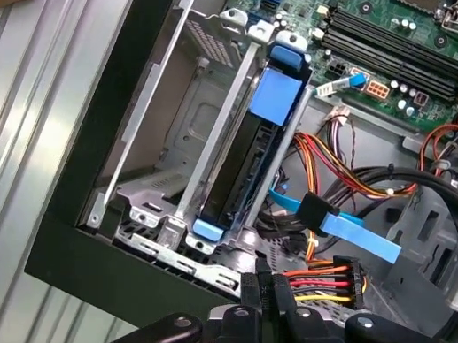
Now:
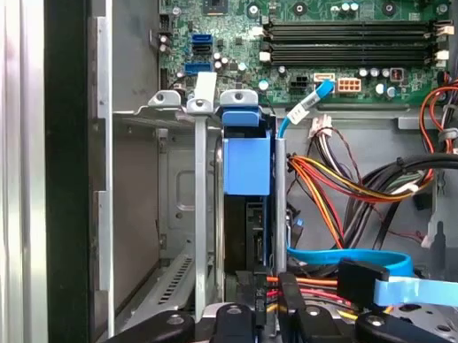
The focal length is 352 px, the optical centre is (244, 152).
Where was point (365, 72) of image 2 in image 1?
[395, 85]
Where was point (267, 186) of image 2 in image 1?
[282, 119]
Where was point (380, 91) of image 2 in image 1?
[401, 106]
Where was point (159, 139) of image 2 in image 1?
[199, 67]
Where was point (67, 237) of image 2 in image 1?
[116, 86]
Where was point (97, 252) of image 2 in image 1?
[132, 109]
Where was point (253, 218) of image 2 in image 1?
[260, 140]
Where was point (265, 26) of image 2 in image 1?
[330, 8]
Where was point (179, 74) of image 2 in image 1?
hidden
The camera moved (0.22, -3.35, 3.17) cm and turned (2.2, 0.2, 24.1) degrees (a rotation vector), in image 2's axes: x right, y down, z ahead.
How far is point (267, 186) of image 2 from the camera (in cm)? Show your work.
In image 1: (282, 119)
Lens distortion: small
Without the rotation = (282, 119) rotated by (-2.2, -0.2, -24.1) degrees = (267, 120)
Disparity in y = 120 - 186 = -66 px
Pixels from centre = 120 - 152 = -32 px
Depth = (focal length * move down - pixels from centre * move ahead) / disparity = (352 * (-3.35) - (-32) * 3.17) / (-66) = (-1179.2 - (-101.44)) / (-66) = -1077.76 / (-66) = 16.3 cm
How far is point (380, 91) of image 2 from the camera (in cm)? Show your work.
In image 1: (401, 106)
Lens distortion: small
Without the rotation = (401, 106) rotated by (-2.2, -0.2, -24.1) degrees = (369, 60)
Disparity in y = 60 - 91 = -31 px
Pixels from centre = 60 - 152 = -92 px
Depth = (focal length * move down - pixels from centre * move ahead) / disparity = (352 * (-3.35) - (-92) * 3.17) / (-31) = (-1179.2 - (-291.64)) / (-31) = -887.56 / (-31) = 28.6 cm
